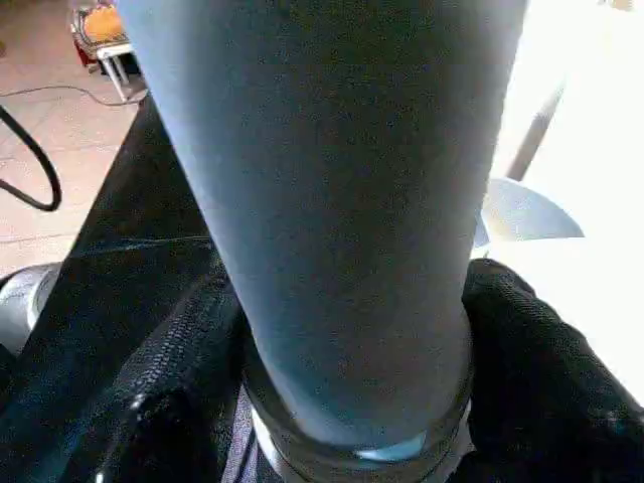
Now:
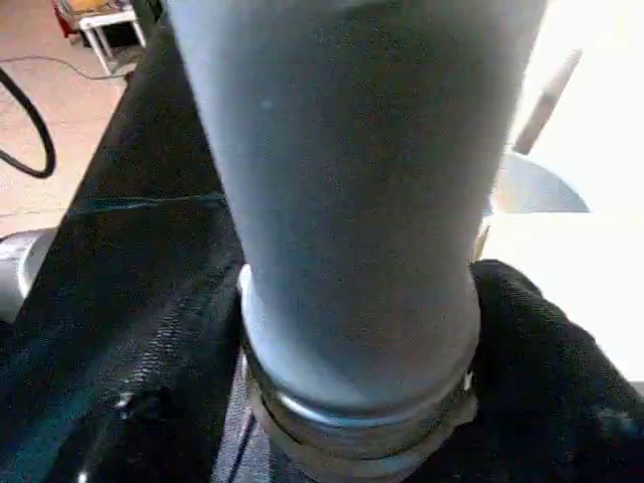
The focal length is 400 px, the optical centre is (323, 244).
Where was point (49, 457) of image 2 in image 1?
out of view
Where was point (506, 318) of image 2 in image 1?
on the gripper
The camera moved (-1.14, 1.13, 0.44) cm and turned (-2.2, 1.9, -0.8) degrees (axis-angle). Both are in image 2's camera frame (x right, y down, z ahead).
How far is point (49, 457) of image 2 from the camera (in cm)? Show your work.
Same point in image 1: out of view, so can't triangulate
Estimated depth ≈ 13.3 cm
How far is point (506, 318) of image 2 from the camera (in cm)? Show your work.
Same point in image 1: it moves with the camera, so can't triangulate
Estimated depth ≈ 7.6 cm
